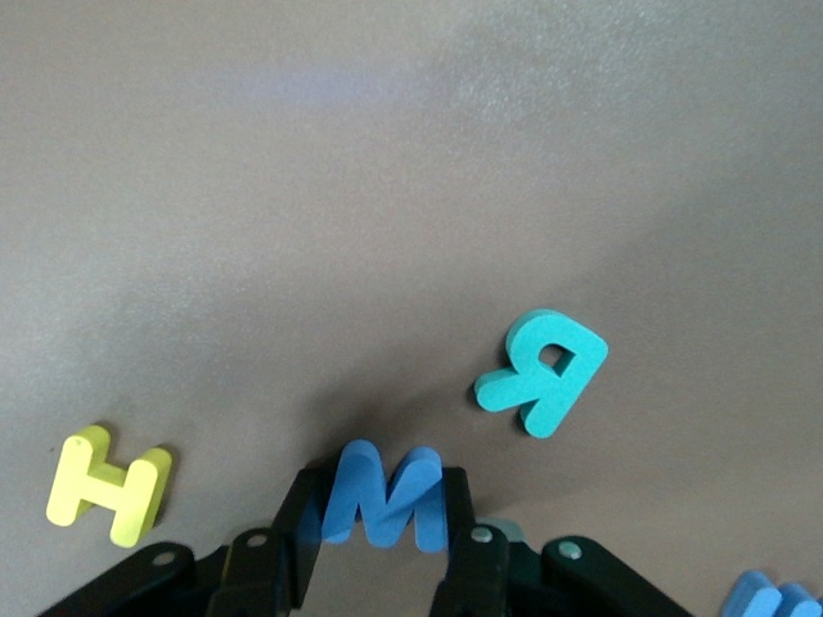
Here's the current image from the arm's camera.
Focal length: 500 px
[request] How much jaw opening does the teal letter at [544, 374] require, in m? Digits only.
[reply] 0.025
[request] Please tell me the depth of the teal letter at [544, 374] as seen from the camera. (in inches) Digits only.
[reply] 5.5
